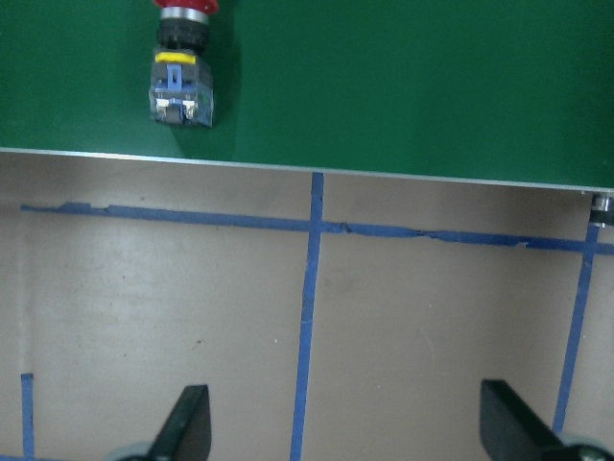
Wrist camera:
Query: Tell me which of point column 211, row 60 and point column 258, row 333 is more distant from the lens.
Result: Point column 258, row 333, by depth.
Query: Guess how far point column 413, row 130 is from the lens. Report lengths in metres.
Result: About 0.298 metres.
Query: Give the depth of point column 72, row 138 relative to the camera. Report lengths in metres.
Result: 0.298 metres, roughly.
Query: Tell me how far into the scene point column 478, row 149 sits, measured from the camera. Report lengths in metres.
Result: Point column 478, row 149 sits about 0.300 metres away.
